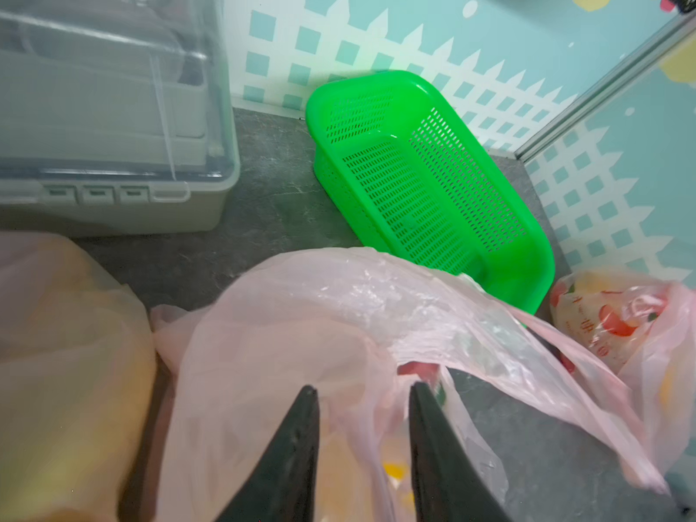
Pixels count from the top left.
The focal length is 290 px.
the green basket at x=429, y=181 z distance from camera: 52.0 centimetres
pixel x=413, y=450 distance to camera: 9.1 centimetres
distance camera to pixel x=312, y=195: 41.6 centimetres
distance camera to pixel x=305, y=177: 42.2 centimetres
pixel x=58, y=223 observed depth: 23.4 centimetres
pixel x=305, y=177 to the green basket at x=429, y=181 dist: 23.1 centimetres
